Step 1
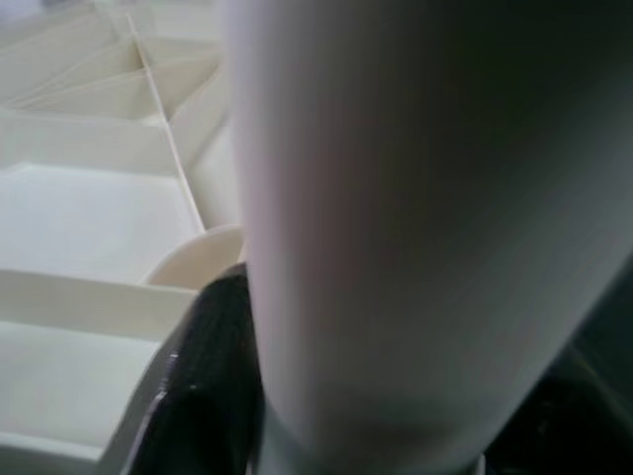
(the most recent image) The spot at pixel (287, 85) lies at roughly 4.5 centimeters from the camera.
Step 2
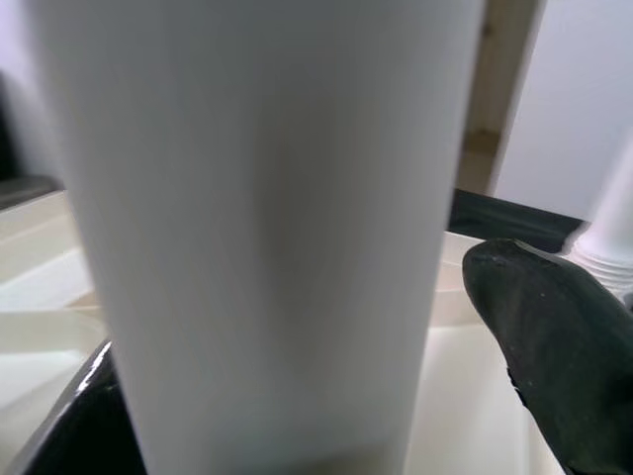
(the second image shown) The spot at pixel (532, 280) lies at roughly 7.2 centimeters from the camera.
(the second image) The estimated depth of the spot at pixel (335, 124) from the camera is 4.8 centimeters.
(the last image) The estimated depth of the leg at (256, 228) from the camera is 4.8 centimeters.
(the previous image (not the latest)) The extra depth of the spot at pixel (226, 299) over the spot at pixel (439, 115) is 2.3 centimeters.
